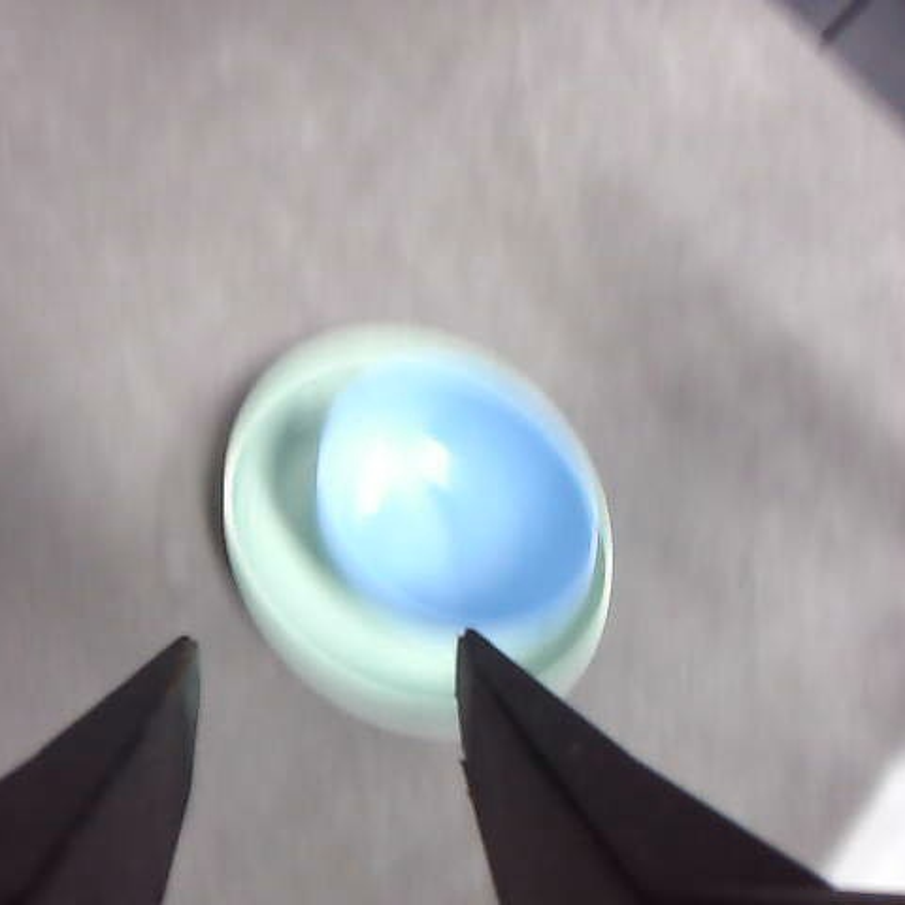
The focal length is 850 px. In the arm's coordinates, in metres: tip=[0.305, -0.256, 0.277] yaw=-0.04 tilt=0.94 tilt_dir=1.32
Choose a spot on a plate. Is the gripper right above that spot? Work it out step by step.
Plate: at (279, 547)
Where the gripper would land: (152, 862)
Gap right in the image: about 0.043 m
Gap up in the image: about 0.132 m
Image right, in the arm's axes = (cos(yaw), sin(yaw)) = (cos(-0.04), sin(-0.04)) = (0.999, -0.040)
Image up, in the arm's axes = (-sin(yaw), cos(yaw)) = (0.040, 0.999)
Move = gap right * image right + gap up * image up = 0.043 * (0.999, -0.040) + 0.132 * (0.040, 0.999) = (0.048, 0.130) m
Goal = tip + move = (0.305, -0.256) + (0.048, 0.130) = (0.353, -0.126) m
Length of the move = sqrt(0.048^2 + 0.130^2) = 0.139 m
Lined up (within 0.02 m)? 0.139 >= 0.02, so no
